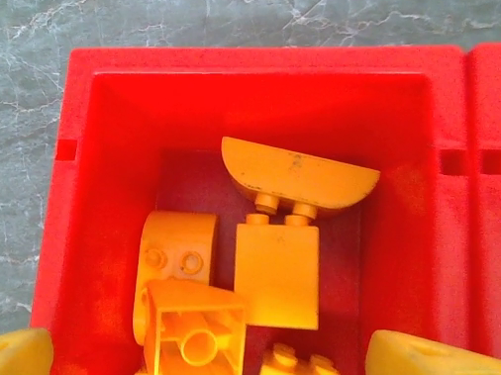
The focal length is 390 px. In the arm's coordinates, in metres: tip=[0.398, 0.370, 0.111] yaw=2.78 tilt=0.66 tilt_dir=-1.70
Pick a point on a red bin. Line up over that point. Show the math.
Red bin: pixel (255, 60)
Going straight down, the gripper lands at: (235, 324)
Gap right in the picture ~ 0.012 m
Gap up in the picture ~ 0.081 m
Picture right, in the arm's axes = (cos(yaw), sin(yaw)) = (cos(2.78), sin(2.78)) = (-0.935, 0.354)
Picture up, in the arm's axes = (-sin(yaw), cos(yaw)) = (-0.354, -0.935)
Move = gap right * picture right + gap up * picture up = 0.012 * (-0.935, 0.354) + 0.081 * (-0.354, -0.935) = (-0.040, -0.071) m
New position = tip + move = (0.398, 0.370) + (-0.040, -0.071) = (0.358, 0.299) m
Distance to move = sqrt((-0.040)**2 + (-0.071)**2) = 0.081 m
Lined up before the move (within 0.02 m)? 0.081 >= 0.02, so no
